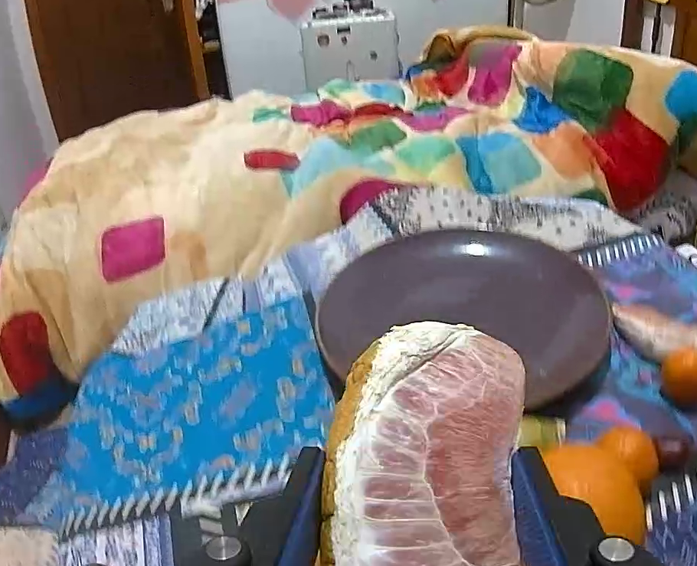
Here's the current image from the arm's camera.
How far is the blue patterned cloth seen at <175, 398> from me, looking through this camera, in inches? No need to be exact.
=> 12 in
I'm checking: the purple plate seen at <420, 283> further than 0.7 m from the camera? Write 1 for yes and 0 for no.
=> 0
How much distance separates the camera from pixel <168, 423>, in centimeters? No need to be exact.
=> 28 cm
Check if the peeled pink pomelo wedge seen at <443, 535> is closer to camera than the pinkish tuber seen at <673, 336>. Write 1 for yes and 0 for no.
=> 1
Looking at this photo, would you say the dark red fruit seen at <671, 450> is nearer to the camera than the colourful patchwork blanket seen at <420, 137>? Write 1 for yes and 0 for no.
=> 1
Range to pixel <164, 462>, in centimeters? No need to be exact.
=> 26 cm
